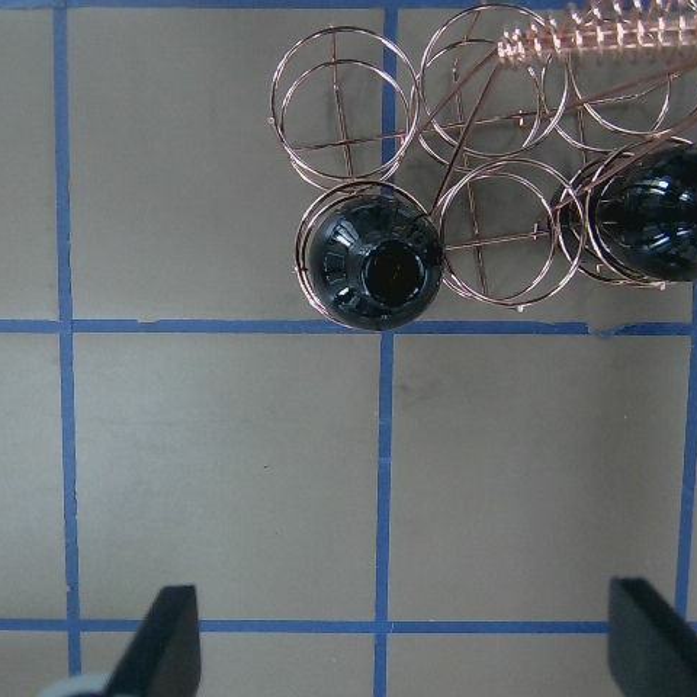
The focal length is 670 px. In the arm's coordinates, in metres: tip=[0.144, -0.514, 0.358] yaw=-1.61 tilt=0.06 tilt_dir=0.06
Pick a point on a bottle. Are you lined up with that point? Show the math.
Bottle: at (376, 250)
Where the gripper would land: (369, 408)
Offset right in the image ≈ -0.002 m
Offset up in the image ≈ 0.092 m
Image right, in the arm's axes = (cos(yaw), sin(yaw)) = (cos(-1.61), sin(-1.61)) = (-0.039, -0.999)
Image up, in the arm's axes = (-sin(yaw), cos(yaw)) = (0.999, -0.039)
Move = offset right × image right + offset up × image up = -0.002 × (-0.039, -0.999) + 0.092 × (0.999, -0.039) = (0.092, -0.002) m
Target = tip + move = (0.144, -0.514) + (0.092, -0.002) = (0.236, -0.516) m
Length of the move = √(0.092² + (-0.002)²) = 0.092 m
Lined up (within 0.02 m)? 0.092 ≥ 0.02, so no
